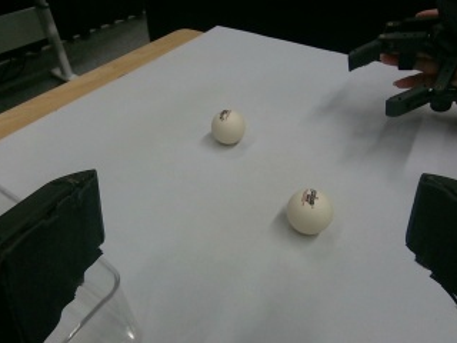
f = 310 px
### Exceeds 2 centimetres in width: the ping-pong ball seen at (x=309, y=206)? Answer in JSON.
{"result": true}

